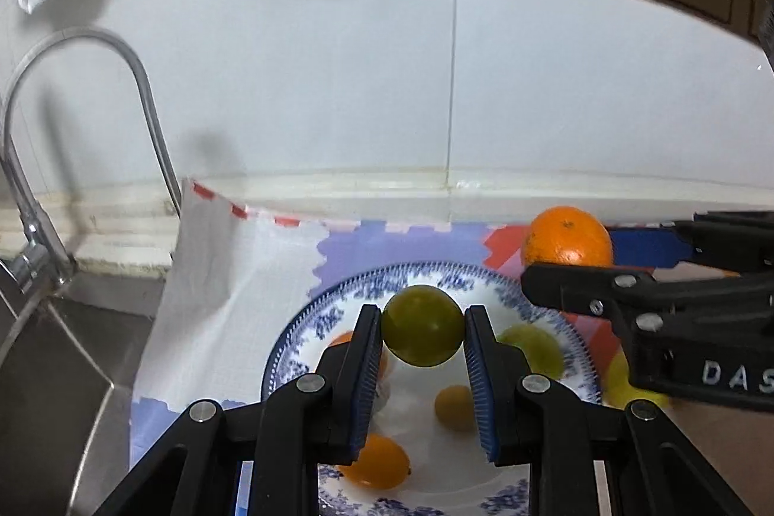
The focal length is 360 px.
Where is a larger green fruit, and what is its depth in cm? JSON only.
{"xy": [421, 322], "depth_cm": 10.5}
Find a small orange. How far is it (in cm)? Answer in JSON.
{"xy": [563, 234], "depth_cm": 13.5}
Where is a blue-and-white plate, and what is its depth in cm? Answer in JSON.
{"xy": [454, 503], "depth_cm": 15.0}
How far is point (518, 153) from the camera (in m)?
0.33
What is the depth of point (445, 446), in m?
0.18
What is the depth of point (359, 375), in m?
0.08
